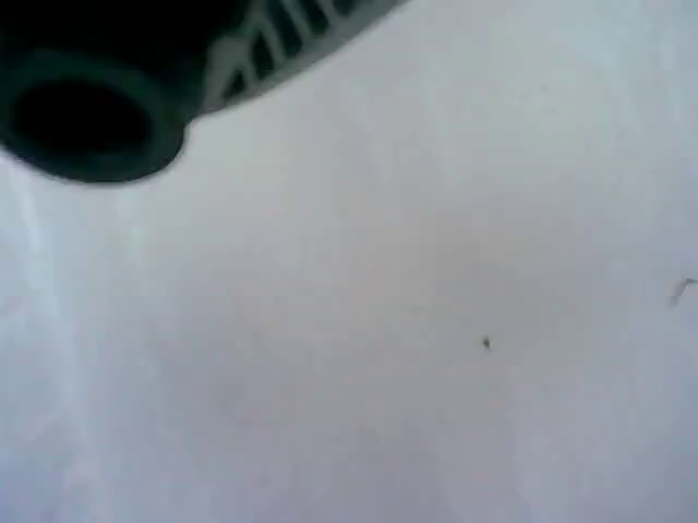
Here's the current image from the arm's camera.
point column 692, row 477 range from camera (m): 0.199
